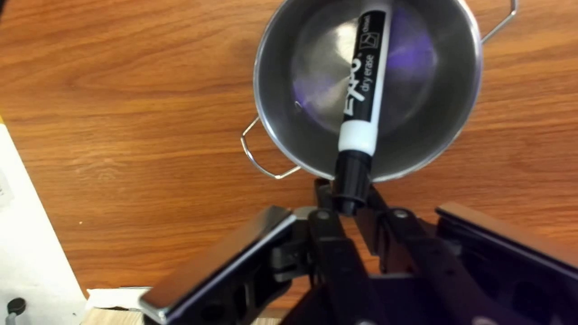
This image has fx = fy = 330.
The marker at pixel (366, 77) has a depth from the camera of 15.9 centimeters.
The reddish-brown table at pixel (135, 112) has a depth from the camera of 25.2 centimeters.
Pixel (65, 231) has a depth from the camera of 30.7 centimeters.
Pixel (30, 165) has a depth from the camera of 28.5 centimeters.
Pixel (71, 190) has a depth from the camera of 28.8 centimeters.
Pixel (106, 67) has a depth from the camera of 24.2 centimeters.
